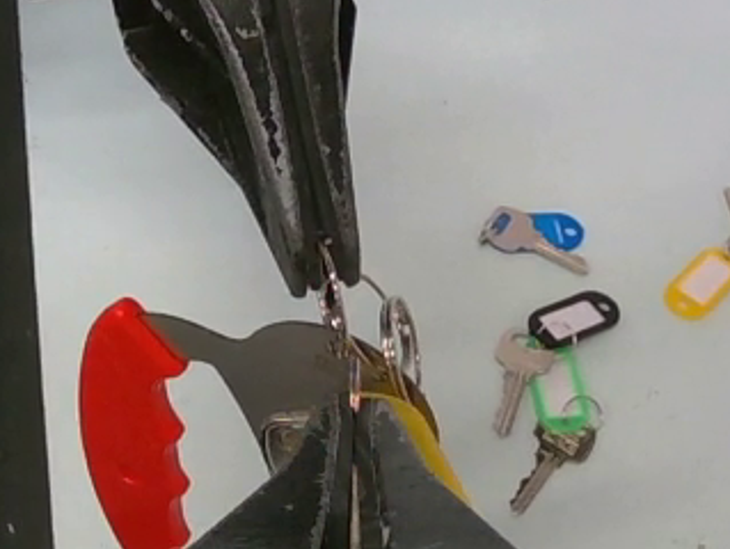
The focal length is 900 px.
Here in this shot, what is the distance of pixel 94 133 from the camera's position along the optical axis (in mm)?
445

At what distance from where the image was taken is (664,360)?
0.395 m

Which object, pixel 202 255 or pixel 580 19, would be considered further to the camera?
pixel 580 19

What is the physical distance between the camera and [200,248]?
0.410 metres

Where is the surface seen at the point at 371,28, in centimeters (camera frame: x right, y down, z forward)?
(0.4, -13.6, 50.4)

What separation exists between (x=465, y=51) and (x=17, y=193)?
0.248 meters

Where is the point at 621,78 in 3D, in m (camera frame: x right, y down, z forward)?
(0.141, -0.107, 0.497)

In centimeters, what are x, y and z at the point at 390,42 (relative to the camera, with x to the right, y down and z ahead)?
(1.4, -12.7, 49.9)

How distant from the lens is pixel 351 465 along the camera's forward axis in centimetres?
11.1

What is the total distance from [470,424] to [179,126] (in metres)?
0.209

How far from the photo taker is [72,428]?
356 mm

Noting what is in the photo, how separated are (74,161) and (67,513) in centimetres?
17.8

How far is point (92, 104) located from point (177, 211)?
0.273 ft

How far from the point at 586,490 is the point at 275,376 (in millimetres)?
229

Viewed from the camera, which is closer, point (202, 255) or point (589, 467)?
point (589, 467)

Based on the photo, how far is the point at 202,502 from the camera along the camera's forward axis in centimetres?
34.2

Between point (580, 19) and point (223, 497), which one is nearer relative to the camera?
point (223, 497)

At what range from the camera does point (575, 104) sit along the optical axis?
1.585 feet

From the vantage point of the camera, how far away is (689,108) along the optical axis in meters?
0.488

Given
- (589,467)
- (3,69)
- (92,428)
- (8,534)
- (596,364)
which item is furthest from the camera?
(3,69)

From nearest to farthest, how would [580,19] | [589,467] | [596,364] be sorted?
[589,467] → [596,364] → [580,19]

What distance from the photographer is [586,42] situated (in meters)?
0.512

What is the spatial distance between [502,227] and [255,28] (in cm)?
29.3
